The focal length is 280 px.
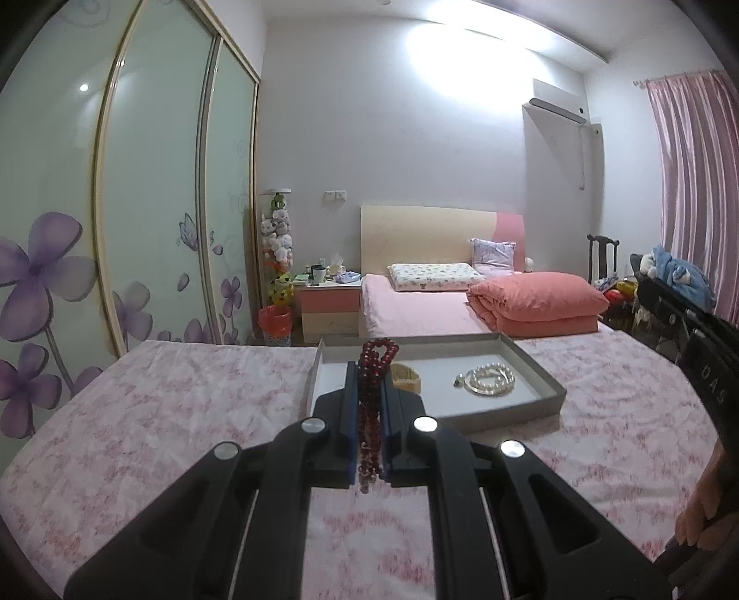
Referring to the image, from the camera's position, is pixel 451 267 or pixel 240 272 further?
pixel 451 267

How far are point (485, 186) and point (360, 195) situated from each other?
44.39 inches

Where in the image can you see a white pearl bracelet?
[491, 380]

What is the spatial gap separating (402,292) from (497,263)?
95.5 cm

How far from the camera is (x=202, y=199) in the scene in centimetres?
130.5

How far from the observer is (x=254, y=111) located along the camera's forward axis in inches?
73.86

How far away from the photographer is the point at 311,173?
2147 millimetres

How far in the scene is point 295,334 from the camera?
7.294 feet

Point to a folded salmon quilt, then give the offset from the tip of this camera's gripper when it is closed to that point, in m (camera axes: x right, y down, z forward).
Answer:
(536, 300), offset (0.800, -0.038, 1.061)

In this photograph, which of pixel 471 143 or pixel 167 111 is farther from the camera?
pixel 471 143

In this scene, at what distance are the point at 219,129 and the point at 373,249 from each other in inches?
58.86

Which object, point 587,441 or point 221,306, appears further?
point 221,306

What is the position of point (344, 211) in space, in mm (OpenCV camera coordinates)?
(-201, -743, 2254)

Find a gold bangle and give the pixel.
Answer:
[407,376]

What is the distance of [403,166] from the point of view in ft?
7.153

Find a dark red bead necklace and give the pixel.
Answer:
[370, 411]

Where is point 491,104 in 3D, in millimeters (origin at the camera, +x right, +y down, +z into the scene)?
(1162, -1868, 2029)

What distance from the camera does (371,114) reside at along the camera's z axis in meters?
2.032

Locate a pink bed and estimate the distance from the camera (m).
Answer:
[416, 314], 1.554 m

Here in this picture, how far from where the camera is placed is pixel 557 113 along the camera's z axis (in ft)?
6.444

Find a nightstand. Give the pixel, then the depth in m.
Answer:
(330, 300), 2.083 m

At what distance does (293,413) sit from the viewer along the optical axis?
334 mm

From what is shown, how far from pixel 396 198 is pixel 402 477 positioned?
93.51 inches
